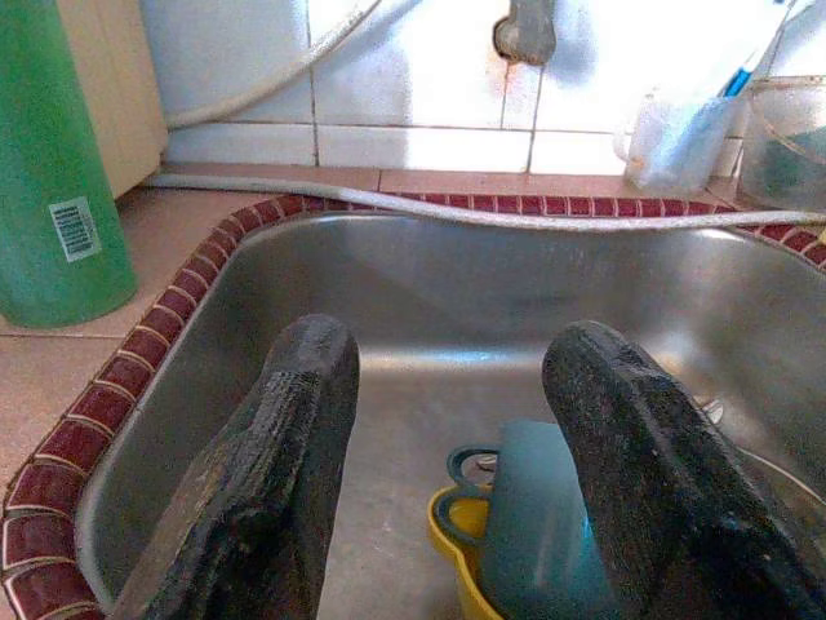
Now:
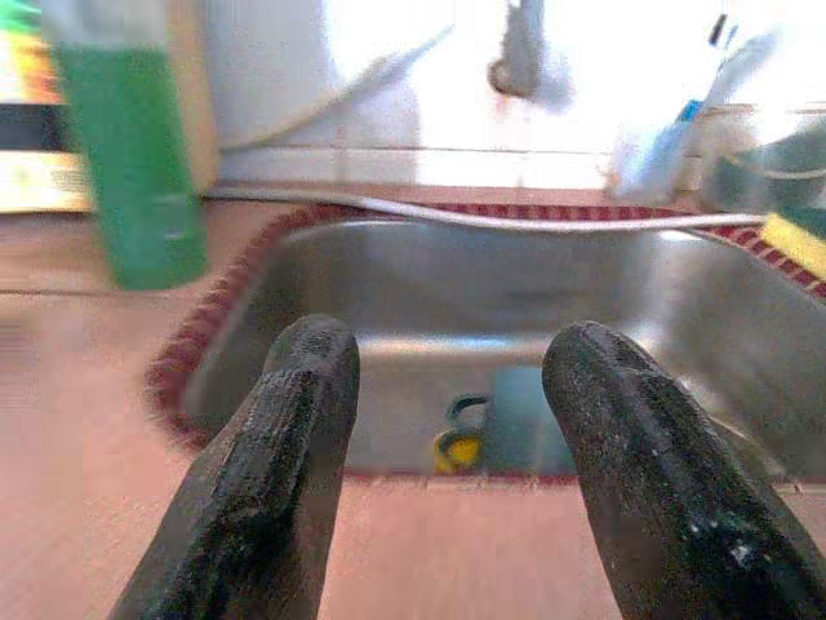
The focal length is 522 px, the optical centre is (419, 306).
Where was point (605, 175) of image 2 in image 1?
[629, 159]
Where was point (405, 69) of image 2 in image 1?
[391, 28]
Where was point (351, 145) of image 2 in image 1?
[325, 121]
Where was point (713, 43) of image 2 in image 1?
[778, 1]
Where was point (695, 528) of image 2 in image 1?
on the gripper
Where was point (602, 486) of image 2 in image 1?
on the gripper
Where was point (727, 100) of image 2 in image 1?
[772, 70]
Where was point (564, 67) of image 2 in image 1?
[584, 26]
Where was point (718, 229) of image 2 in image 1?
[765, 228]
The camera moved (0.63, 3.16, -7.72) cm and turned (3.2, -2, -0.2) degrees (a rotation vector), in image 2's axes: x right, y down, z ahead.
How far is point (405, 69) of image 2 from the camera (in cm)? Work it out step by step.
Match in image 1: (391, 28)
Lens distortion: small
Without the rotation = (391, 28) rotated by (-3.2, 2, 0.2) degrees = (411, 65)
Disparity in x = 411 - 405 = 6 px, too small to triangulate
Depth by eye ≈ 49.3 cm
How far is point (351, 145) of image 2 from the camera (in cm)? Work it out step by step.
Match in image 1: (325, 121)
Lens distortion: small
Without the rotation = (325, 121) rotated by (-3.2, 2, 0.2) degrees = (346, 154)
Disparity in y = 154 - 145 = 9 px, too small to triangulate
Depth by eye ≈ 52.6 cm
